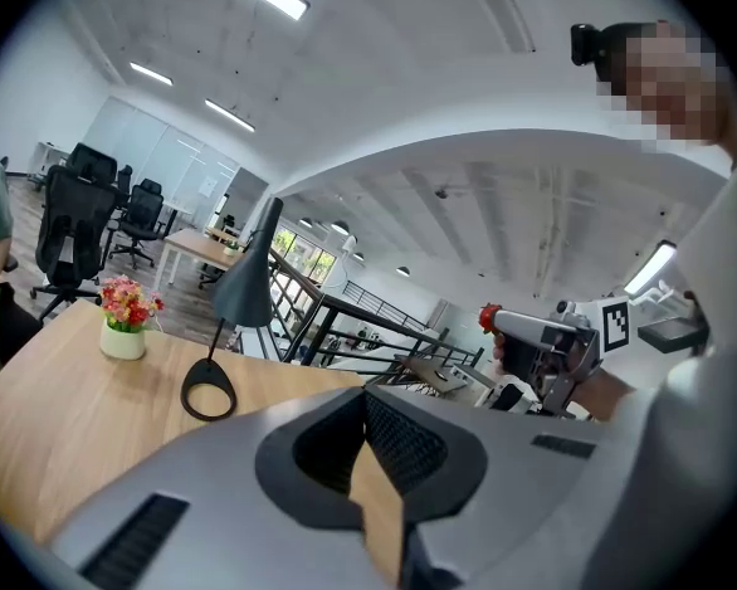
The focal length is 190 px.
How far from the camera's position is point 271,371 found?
2.021 feet

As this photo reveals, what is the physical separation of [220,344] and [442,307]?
257.35 inches

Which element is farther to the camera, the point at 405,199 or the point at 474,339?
the point at 474,339

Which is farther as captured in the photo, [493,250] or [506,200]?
[493,250]

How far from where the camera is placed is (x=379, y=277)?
7.168 metres

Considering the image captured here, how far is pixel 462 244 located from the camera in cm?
450.8

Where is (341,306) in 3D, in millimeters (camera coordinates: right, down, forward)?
(-188, 80, 1308)

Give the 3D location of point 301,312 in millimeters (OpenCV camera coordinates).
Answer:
(-490, 131, 1332)

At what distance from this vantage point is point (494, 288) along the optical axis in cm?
521.1

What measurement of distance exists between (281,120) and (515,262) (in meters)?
6.078

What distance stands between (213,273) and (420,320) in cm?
615.1

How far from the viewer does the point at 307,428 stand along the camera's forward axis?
0.207 ft

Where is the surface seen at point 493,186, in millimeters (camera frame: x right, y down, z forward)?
(1910, -1618, 2361)

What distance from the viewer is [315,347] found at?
1312mm

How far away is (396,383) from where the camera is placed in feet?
8.057

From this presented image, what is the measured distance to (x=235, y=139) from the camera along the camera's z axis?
3.092m

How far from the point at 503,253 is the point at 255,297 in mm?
4828

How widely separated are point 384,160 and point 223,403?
173.3cm

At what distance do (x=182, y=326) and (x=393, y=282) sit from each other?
637.5cm

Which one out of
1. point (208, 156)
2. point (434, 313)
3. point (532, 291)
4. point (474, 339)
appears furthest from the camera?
point (434, 313)

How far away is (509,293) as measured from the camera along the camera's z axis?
16.201ft

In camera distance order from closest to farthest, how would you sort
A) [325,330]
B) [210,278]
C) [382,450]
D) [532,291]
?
[382,450] → [325,330] → [210,278] → [532,291]

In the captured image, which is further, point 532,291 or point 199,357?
point 532,291
